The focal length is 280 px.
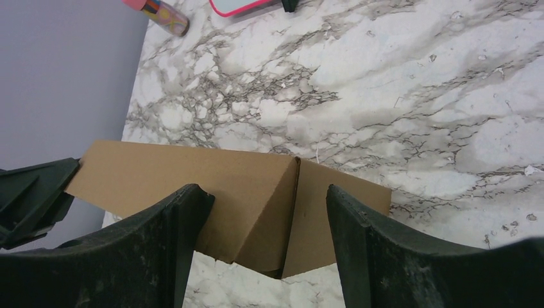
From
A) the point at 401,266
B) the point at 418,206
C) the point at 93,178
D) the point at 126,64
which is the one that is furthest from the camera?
the point at 126,64

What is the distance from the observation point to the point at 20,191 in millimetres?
257

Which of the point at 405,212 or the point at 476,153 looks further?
the point at 405,212

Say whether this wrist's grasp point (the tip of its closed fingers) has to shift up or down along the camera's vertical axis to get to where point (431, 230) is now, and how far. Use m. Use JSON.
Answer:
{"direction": "down", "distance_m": 0.050}

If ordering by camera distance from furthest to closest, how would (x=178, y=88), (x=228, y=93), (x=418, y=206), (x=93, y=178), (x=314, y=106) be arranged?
(x=178, y=88) > (x=228, y=93) > (x=314, y=106) > (x=418, y=206) > (x=93, y=178)

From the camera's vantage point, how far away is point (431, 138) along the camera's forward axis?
269mm

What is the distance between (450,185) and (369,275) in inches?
8.51

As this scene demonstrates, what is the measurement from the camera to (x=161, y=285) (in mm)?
96

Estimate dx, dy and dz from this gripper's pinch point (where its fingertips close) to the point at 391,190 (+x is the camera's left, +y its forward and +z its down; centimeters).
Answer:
(-12.5, 13.2, 1.6)

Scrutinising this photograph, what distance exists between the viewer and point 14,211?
10.19 inches

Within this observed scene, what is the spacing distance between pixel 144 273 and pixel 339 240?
0.08m

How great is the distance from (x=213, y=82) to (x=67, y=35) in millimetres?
394

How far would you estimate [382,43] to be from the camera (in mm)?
316

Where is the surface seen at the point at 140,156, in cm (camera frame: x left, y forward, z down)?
(10.5, 21.7, 0.1)

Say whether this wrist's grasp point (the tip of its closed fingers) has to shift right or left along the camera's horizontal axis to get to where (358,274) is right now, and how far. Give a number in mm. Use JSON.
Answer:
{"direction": "right", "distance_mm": 34}

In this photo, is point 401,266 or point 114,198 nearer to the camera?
point 401,266

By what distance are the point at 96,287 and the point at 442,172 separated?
0.28 metres

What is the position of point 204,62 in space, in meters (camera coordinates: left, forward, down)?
(0.129, 0.515, -0.173)

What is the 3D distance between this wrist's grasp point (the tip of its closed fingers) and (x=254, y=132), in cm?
26.6

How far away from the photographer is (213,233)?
133 millimetres

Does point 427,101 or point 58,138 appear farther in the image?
point 58,138

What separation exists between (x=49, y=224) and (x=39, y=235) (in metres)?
0.01

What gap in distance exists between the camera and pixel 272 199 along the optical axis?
131 millimetres

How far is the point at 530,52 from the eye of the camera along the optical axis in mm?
235

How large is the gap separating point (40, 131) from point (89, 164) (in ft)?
1.49

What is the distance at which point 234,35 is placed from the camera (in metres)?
0.48

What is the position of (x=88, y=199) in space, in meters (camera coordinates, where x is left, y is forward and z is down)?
(0.151, 0.225, 0.036)
